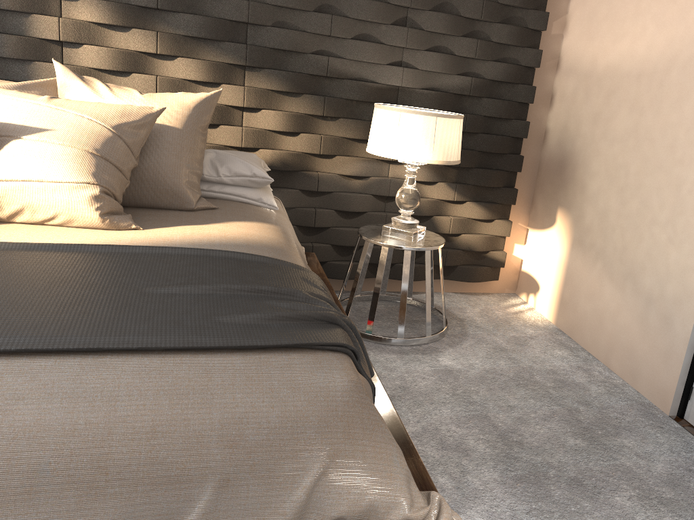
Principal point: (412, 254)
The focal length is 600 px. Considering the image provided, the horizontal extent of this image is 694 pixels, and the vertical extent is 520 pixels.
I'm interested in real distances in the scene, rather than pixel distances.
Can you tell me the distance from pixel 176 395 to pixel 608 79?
2.63m

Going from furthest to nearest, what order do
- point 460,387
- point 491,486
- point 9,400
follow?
point 460,387, point 491,486, point 9,400

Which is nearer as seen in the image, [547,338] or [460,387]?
[460,387]

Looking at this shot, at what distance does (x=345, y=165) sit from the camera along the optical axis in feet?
10.5

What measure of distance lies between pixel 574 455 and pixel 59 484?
5.51 feet

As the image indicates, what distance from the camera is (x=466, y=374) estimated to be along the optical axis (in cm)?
267

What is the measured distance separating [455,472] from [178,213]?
1.40 m

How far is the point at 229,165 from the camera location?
8.62 ft

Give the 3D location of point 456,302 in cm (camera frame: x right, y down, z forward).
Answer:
(26, 29, 356)

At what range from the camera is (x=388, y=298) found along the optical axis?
3.44m

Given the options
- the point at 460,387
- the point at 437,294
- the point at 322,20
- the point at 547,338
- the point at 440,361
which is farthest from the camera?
the point at 437,294

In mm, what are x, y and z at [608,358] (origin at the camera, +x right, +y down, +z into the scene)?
(966, 517, 2946)

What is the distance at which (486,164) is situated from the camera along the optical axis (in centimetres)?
350

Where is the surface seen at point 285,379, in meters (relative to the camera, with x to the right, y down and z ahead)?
(-0.27, 0.27, 1.28)

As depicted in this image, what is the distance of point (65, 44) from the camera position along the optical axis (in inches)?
106

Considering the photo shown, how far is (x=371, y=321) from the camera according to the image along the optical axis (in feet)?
9.42

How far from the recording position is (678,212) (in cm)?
254

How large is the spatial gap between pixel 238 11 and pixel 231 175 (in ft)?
2.75

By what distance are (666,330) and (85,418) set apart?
225 cm

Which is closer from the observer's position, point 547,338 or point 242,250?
point 242,250

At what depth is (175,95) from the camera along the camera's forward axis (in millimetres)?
2407

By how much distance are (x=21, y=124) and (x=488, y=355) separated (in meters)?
2.11

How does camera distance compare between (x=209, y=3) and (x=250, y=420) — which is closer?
(x=250, y=420)
